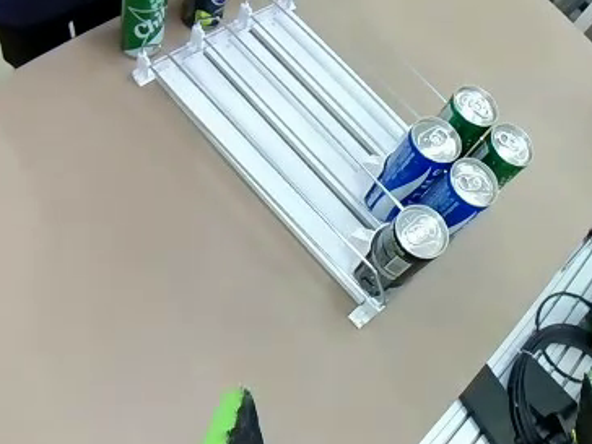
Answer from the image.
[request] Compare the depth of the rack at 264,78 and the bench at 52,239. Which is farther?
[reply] I think the rack.
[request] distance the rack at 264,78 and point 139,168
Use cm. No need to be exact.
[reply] About 19 cm.
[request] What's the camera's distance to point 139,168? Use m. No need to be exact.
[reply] The depth is 0.61 m.
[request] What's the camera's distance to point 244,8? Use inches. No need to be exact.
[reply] Looks like 28 in.
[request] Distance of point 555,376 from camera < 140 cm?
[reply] Yes.
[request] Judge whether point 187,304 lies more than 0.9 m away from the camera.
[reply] No.
